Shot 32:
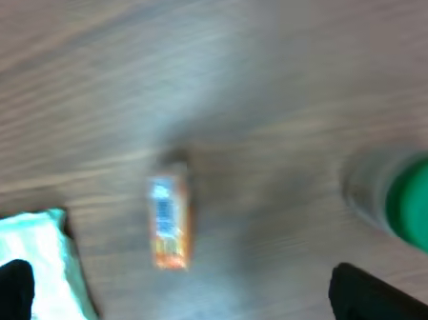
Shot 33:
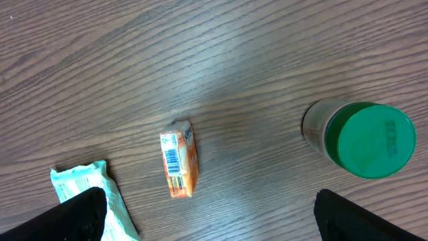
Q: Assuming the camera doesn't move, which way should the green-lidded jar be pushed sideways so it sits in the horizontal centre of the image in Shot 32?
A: Left
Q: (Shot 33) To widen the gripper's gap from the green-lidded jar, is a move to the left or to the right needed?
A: Left
